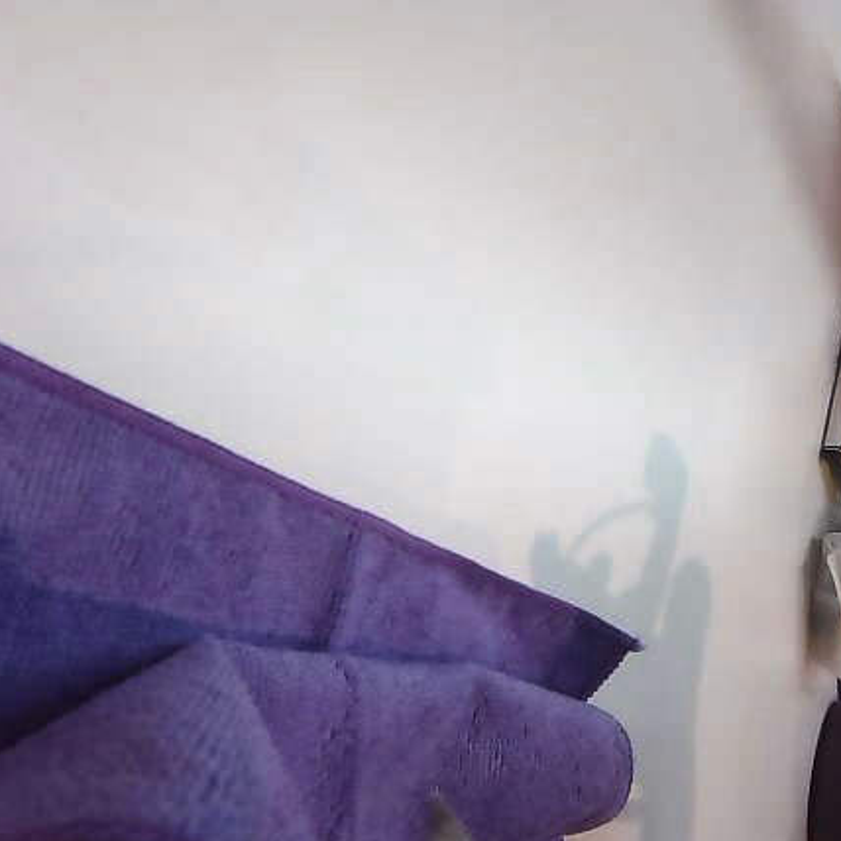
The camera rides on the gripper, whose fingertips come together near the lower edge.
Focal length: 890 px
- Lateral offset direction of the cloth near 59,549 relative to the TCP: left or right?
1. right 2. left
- 2
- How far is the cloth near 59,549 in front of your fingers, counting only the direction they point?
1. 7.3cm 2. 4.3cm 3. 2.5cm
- 1
